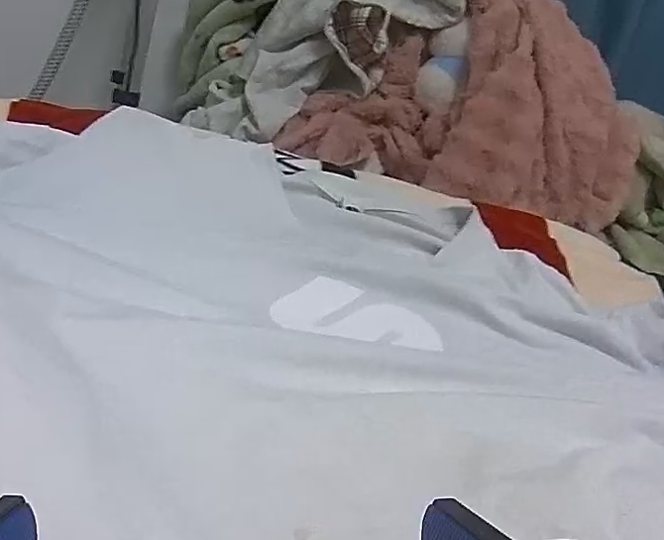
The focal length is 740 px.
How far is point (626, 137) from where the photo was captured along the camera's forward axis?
4.341ft

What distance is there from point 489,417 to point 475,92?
89.4 centimetres

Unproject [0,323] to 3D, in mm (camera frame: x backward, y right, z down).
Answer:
(-290, -139, 21)

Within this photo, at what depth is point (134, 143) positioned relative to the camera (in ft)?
1.71

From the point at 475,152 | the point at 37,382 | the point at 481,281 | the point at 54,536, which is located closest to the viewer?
the point at 54,536

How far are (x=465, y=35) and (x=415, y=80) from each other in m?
0.12

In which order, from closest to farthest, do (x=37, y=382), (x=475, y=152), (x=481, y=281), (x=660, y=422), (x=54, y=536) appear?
1. (x=54, y=536)
2. (x=37, y=382)
3. (x=660, y=422)
4. (x=481, y=281)
5. (x=475, y=152)

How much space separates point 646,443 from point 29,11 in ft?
5.38

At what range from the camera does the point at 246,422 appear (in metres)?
0.31

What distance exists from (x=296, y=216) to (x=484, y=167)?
670 millimetres

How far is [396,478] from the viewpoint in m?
0.31

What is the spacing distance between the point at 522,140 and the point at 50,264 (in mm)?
957

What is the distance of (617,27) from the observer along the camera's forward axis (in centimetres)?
175.2

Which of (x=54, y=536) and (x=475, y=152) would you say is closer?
(x=54, y=536)

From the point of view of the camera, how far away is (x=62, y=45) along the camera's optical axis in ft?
4.41

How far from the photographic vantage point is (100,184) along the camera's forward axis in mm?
462

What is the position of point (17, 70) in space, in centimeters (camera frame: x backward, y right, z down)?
(-161.0, -73.4, -49.0)

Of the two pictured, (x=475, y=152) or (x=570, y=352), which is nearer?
(x=570, y=352)

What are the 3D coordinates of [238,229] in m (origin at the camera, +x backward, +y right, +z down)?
(-0.499, -0.063, -0.028)

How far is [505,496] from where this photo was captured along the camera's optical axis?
317mm

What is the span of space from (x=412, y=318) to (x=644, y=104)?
5.573 feet

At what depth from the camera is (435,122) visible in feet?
4.03
